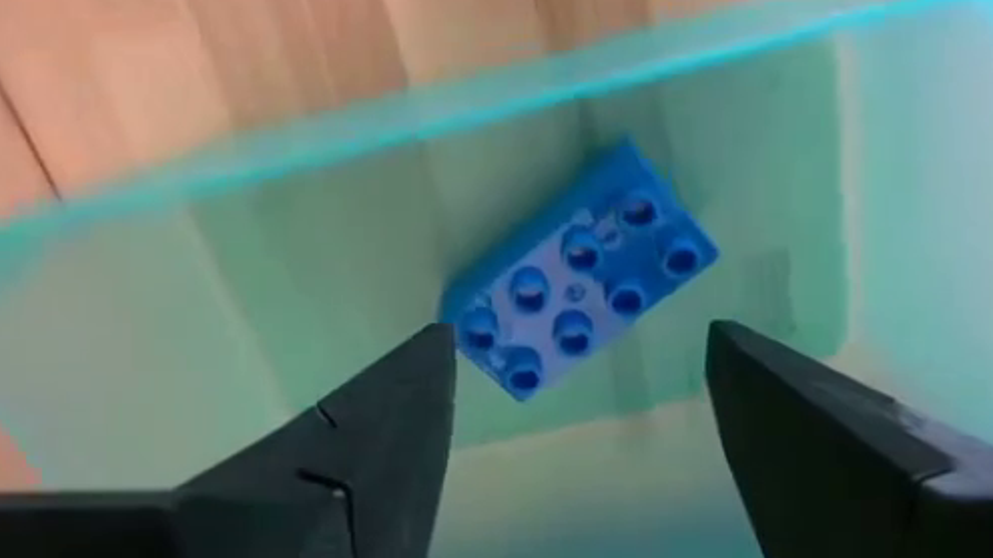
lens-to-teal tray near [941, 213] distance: 0.17 m.
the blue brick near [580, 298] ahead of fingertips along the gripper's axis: 0.05 m.
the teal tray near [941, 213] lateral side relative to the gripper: Right.
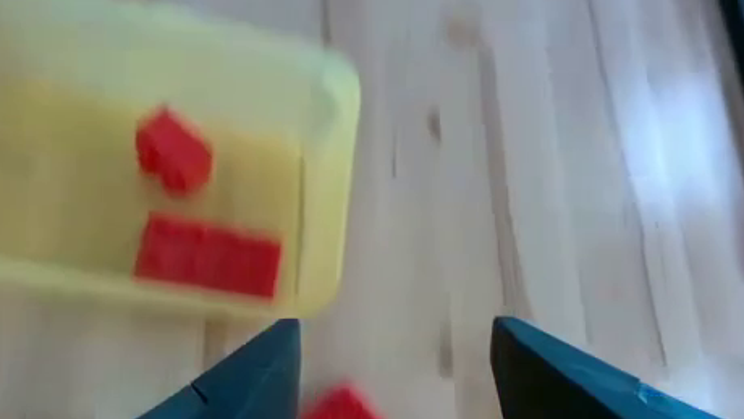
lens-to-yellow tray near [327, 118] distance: 0.27 m.
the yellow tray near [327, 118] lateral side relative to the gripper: Left.
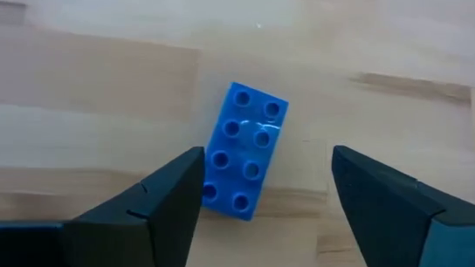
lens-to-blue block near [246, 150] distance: 0.15 m.
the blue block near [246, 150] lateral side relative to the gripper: Left.
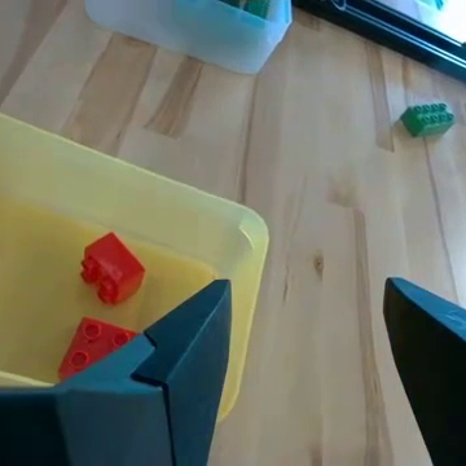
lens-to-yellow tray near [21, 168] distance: 0.25 m.
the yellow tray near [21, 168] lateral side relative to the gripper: Left.
